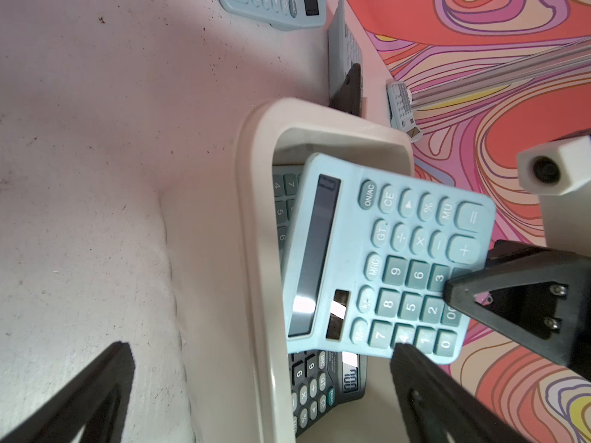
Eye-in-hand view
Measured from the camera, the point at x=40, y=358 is 14.2 centimetres away.
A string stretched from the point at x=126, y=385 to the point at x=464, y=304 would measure 20.5 centimetres.
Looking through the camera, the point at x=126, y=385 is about 8.2 centimetres away.
